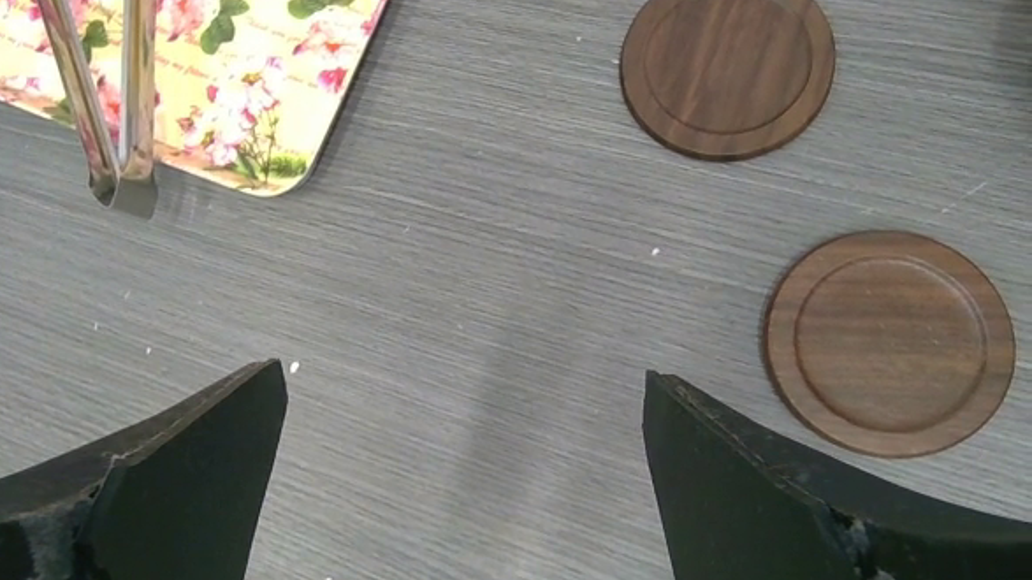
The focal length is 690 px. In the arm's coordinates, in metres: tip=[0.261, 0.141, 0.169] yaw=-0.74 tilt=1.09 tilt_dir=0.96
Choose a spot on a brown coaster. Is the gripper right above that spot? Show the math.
Brown coaster: pixel (888, 343)
Going straight down, the gripper lands at: (548, 416)
Offset right in the picture ~ 0.134 m
Offset up in the picture ~ 0.028 m
Picture right, in the arm's axes = (cos(yaw), sin(yaw)) = (cos(-0.74), sin(-0.74)) = (0.738, -0.674)
Picture up, in the arm's axes = (-sin(yaw), cos(yaw)) = (0.674, 0.738)
Move = offset right * picture right + offset up * picture up = 0.134 * (0.738, -0.674) + 0.028 * (0.674, 0.738) = (0.118, -0.070) m
Target = tip + move = (0.261, 0.141) + (0.118, -0.070) = (0.379, 0.071) m
Length of the move = sqrt(0.118**2 + (-0.070)**2) = 0.137 m
Lined up (within 0.02 m)? 0.137 >= 0.02, so no
